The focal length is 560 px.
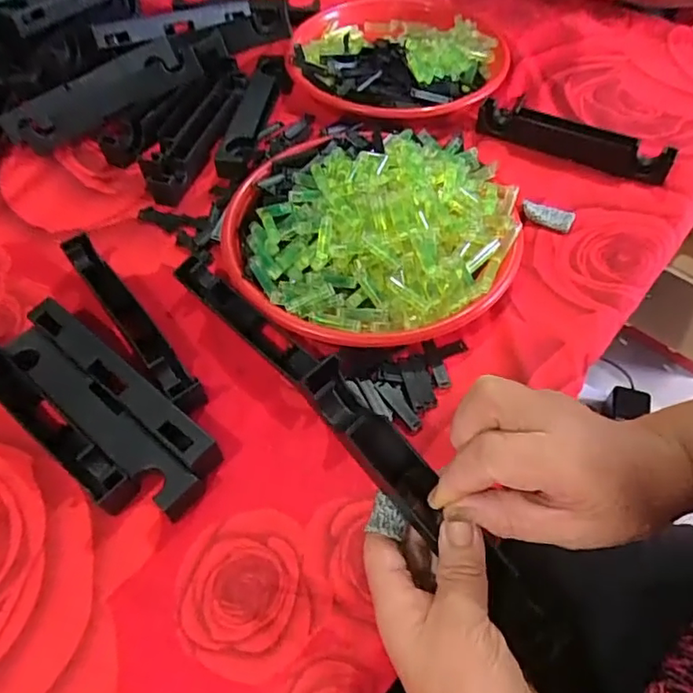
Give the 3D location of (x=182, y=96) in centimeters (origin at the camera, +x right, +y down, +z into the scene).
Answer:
(-16.8, -25.6, 57.6)

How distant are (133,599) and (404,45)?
2.015 feet

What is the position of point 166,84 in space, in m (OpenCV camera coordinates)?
(-0.185, -0.269, 0.576)

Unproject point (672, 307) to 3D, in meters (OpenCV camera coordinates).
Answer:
(0.537, -0.064, 0.927)

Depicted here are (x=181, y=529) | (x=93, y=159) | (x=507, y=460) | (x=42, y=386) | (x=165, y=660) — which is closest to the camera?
(x=507, y=460)

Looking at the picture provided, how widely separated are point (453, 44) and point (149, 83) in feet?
1.141

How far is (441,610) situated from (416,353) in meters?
0.214

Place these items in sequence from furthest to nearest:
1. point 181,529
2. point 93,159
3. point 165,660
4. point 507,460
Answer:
1. point 93,159
2. point 181,529
3. point 165,660
4. point 507,460

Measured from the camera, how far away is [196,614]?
34.3 centimetres

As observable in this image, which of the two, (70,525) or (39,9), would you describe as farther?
(39,9)

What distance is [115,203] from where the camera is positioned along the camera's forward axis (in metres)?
0.550

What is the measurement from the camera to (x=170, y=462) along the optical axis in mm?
375

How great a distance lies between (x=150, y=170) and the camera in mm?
548

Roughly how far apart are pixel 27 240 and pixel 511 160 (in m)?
0.483

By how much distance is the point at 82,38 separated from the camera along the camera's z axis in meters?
0.597

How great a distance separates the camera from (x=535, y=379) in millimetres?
439

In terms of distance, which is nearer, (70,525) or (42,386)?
(70,525)

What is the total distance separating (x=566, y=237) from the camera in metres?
0.517

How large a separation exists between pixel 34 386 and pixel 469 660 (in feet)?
1.125

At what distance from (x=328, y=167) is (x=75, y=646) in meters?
0.404

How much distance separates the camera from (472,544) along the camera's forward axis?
281 millimetres

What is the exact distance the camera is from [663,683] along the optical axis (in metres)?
0.329

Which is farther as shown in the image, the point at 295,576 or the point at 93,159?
the point at 93,159
